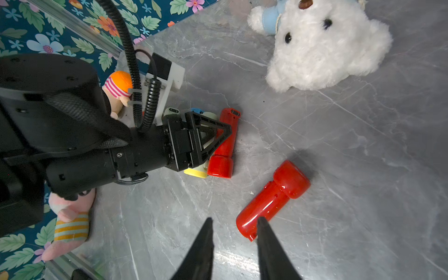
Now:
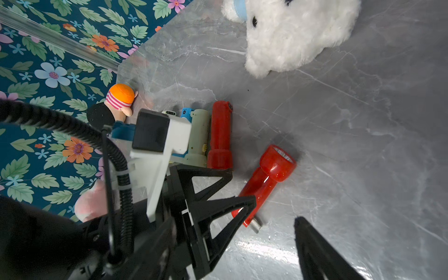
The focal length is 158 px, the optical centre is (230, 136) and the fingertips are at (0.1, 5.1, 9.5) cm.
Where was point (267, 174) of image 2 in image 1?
[280, 189]
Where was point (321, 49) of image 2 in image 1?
[346, 76]
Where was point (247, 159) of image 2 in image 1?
[256, 170]
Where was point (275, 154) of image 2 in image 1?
[292, 170]
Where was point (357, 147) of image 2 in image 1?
[371, 174]
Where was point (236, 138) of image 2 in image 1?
[245, 147]
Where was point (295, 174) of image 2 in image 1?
[307, 192]
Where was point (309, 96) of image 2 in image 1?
[326, 118]
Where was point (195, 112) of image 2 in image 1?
[203, 114]
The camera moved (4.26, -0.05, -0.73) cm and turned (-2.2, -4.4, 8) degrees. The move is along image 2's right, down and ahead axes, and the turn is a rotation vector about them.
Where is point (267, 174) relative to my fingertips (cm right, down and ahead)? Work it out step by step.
Same point in image 1: (280, 189)
Lens distortion: small
Without the rotation = (280, 189) rotated by (2.2, 4.4, -8) degrees = (300, 175)
Parallax in x = 300 − 267 = 33 px
Pixels from centre = 300 − 230 = 70 px
Depth = (focal length × move right − pixels from centre × move ahead) / parallax = (158 × 4.26 − 70 × (-0.73)) / 33 = (673.08 − (-51.1)) / 33 = 724.18 / 33 = 21.9 cm
Right of the camera ≈ 5.1 cm
Down from the camera ≈ 4.9 cm
From the fingertips = (right, down, depth) − fingertips = (5.1, 4.9, 21.9) − (0.1, 5.1, 9.5) = (5.0, -0.2, 12.4) cm
Would closing now pinch that exact spot? no
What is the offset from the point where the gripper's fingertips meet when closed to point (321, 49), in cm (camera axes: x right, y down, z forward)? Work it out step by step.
Same point in image 1: (346, 76)
Lens distortion: small
Without the rotation = (346, 76) rotated by (2.2, 4.4, -8) degrees = (357, 47)
Parallax in x = 357 − 321 = 36 px
Pixels from centre = 357 − 230 = 127 px
Depth = (focal length × move right − pixels from centre × move ahead) / parallax = (158 × 4.26 − 127 × (-0.73)) / 36 = (673.08 − (-92.71)) / 36 = 765.79 / 36 = 21.3 cm
Right of the camera ≈ 12.2 cm
Down from the camera ≈ -10.9 cm
From the fingertips = (right, down, depth) − fingertips = (12.2, -10.9, 21.3) − (0.1, 5.1, 9.5) = (12.1, -16.0, 11.8) cm
Would closing now pinch that exact spot? no
